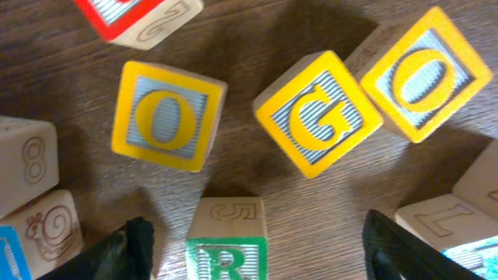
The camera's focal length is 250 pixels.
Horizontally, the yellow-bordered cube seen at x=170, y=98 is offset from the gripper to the left.
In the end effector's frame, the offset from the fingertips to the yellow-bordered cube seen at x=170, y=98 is 24 mm to the left, 49 mm up and 5 mm forward.
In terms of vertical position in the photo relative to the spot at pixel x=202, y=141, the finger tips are further down.
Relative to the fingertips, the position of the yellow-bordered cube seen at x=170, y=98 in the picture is higher.
